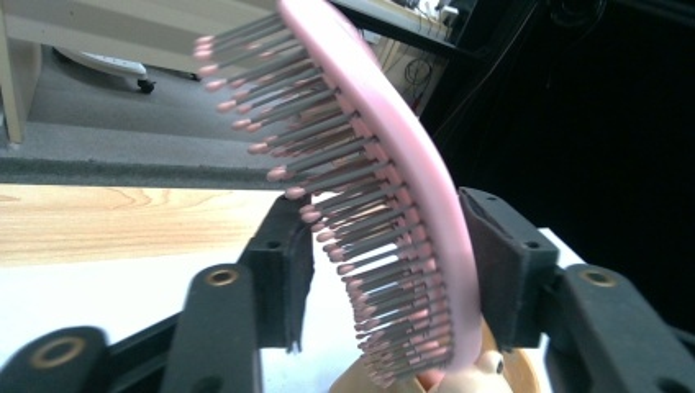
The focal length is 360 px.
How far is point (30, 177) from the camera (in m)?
1.00
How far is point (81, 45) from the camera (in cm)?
100.2
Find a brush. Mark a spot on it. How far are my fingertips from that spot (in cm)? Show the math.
Where the fingertips would meet: pixel (380, 216), depth ≈ 11.2 cm
Brush: pixel (353, 144), depth ≈ 8.0 cm
Ahead = object depth - fingertip depth = 8.0 - 11.2 = -3.2 cm
Right of the fingertips ≈ -0.9 cm
Down from the fingertips ≈ -1.8 cm
Distance = √(ahead² + right² + down²) = √((-3.2)² + (-0.9)² + (-1.8)²) = 3.8 cm
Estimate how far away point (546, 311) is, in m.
0.07
